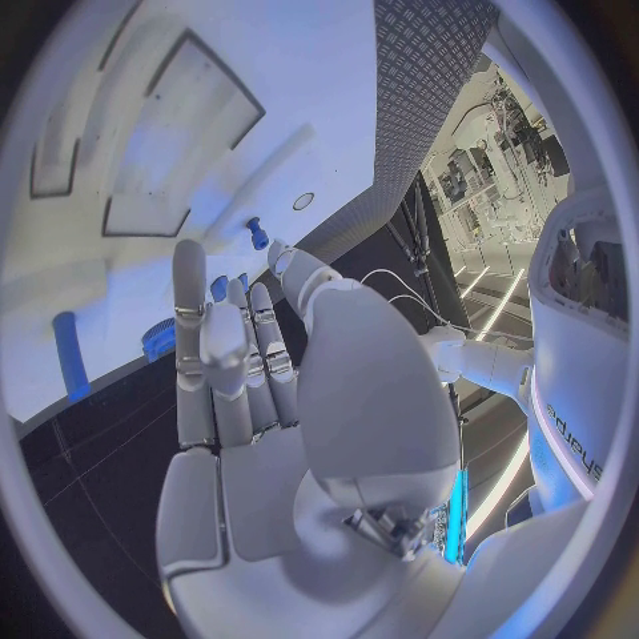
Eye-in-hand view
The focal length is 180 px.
Question: Estimate how far from the lens pixel column 450, row 192 is. Tell me briefly.
Answer: Its depth is about 2439 mm.

Question: What's the camera's distance to the blue peg at column 254, row 233? Tell me briefly.
Answer: Maybe 131 mm.

Question: Pixel column 447, row 185 and pixel column 401, row 236: which is further from the camera? Tell me briefly.
Answer: Pixel column 447, row 185 sits farther back.

Question: Camera-to-pixel column 185, row 181 range? Tell me briefly.
Answer: I'd estimate 55 mm.

Question: Which is nearer in depth, pixel column 298, row 120 or pixel column 358, row 203? Tell me briefly.
Answer: The closer one is pixel column 298, row 120.

Question: Depth estimate for pixel column 274, row 140, please. Tell me briefly.
Answer: 80 mm or so.

